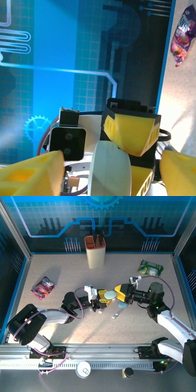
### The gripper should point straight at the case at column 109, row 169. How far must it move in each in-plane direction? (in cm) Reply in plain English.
Move 0.2 cm left and 0.8 cm down to align with the case at column 109, row 169.

